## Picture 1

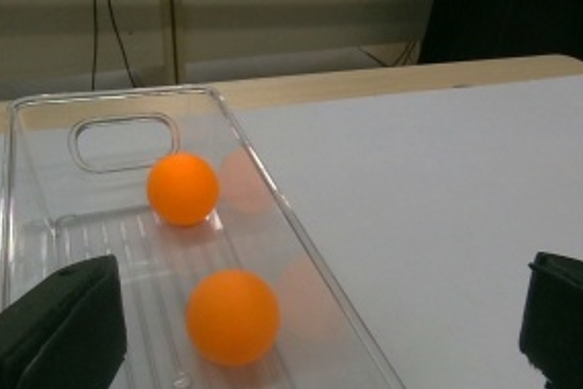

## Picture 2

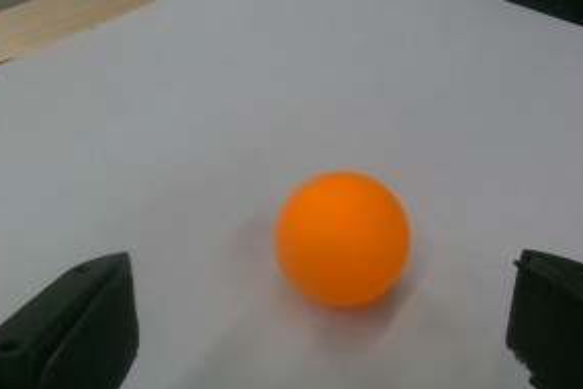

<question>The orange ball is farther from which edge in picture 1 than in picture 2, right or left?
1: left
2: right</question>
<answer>2</answer>
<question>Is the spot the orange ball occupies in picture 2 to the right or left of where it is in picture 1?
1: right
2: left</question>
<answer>1</answer>
